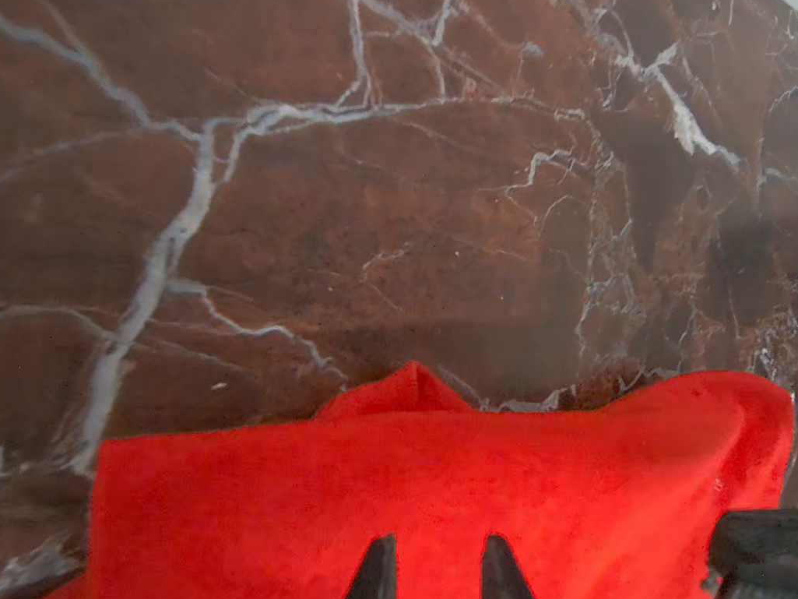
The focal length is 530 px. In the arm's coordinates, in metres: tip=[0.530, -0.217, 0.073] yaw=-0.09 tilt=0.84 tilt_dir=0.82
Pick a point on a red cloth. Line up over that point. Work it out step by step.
Red cloth: pixel (236, 526)
Spot straight below the gripper: (357, 528)
Offset right in the picture ≈ -0.027 m
Offset up in the picture ≈ 0.005 m
Picture right, in the arm's axes = (cos(yaw), sin(yaw)) = (cos(-0.09), sin(-0.09)) = (0.996, -0.090)
Picture up, in the arm's axes = (-sin(yaw), cos(yaw)) = (0.090, 0.996)
Move = offset right · picture right + offset up · picture up = -0.027 · (0.996, -0.090) + 0.005 · (0.090, 0.996) = (-0.026, 0.007) m
Target = tip + move = (0.530, -0.217) + (-0.026, 0.007) = (0.504, -0.210) m
Length of the move = √((-0.026)² + 0.007²) = 0.027 m
Already lined up (within 0.02 m)? 0.027 ≥ 0.02, so no
